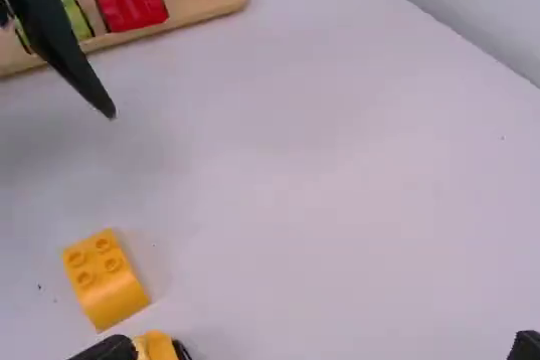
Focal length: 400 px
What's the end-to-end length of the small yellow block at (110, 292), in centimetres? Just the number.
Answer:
5.4
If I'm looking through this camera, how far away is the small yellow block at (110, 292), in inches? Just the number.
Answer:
8.8
